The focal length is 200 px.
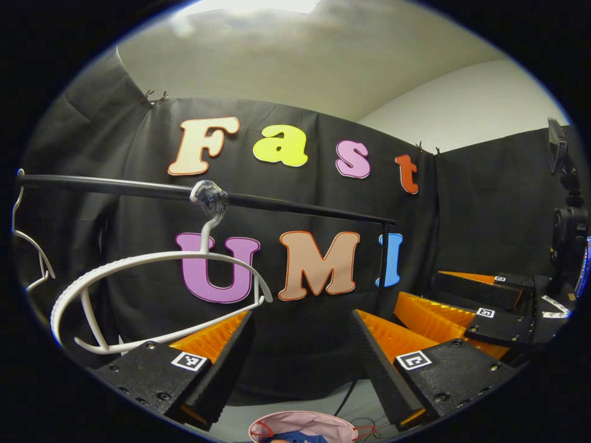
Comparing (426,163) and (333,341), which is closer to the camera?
(333,341)

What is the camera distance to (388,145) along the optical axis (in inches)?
33.49

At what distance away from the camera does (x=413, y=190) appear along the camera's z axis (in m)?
0.808

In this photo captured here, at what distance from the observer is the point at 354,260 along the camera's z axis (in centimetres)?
71.5

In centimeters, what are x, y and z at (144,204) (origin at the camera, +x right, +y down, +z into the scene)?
(-52.0, -6.7, 53.2)

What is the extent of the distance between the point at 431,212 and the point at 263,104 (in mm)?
962

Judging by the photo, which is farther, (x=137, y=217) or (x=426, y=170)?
(x=426, y=170)

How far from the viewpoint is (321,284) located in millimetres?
659

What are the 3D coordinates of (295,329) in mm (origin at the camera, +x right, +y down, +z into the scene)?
(-2, 446, 618)

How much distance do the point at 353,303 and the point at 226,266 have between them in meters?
0.511

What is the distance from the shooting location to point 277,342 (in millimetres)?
593

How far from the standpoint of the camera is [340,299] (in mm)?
682

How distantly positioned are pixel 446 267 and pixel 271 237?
749mm

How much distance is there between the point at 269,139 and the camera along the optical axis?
671 millimetres

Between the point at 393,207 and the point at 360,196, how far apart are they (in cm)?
16.5

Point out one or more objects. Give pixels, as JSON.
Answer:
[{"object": "black rail", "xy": [291, 208]}, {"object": "hamper", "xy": [303, 423]}, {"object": "bare white hanger", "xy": [154, 288]}, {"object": "stand", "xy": [571, 228]}]

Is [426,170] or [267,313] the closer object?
[267,313]

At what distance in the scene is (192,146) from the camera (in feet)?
1.931
